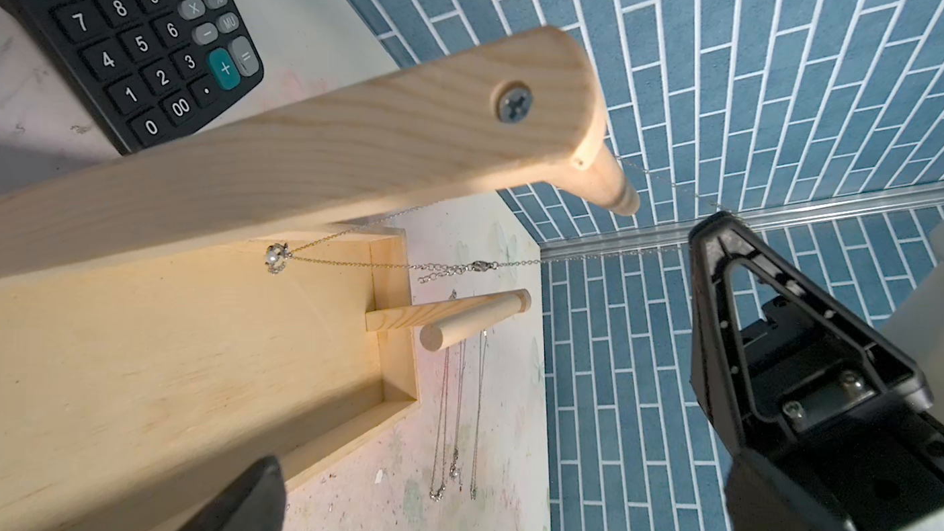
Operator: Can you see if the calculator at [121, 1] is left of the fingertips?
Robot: Yes
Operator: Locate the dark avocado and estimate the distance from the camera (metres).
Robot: Not in the image
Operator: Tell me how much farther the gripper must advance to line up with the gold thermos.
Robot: Can't see any gold thermos
